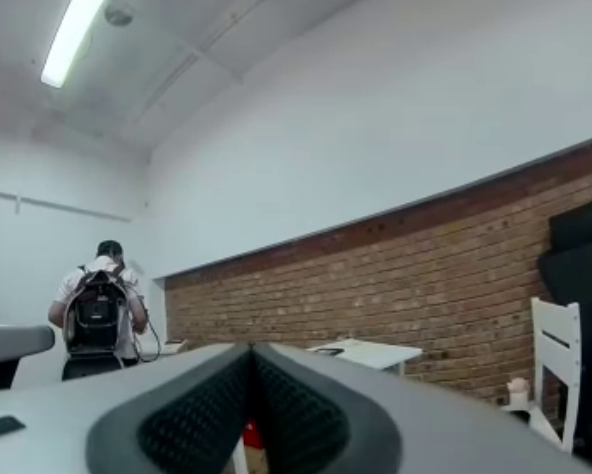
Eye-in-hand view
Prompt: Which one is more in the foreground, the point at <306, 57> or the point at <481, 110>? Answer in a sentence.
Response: The point at <481, 110> is nearer the lens.

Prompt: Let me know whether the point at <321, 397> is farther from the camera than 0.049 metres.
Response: yes

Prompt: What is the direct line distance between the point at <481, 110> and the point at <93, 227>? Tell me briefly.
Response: roughly 3.32 metres

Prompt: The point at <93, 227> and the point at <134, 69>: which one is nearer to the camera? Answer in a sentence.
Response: The point at <134, 69> is the nearer one.

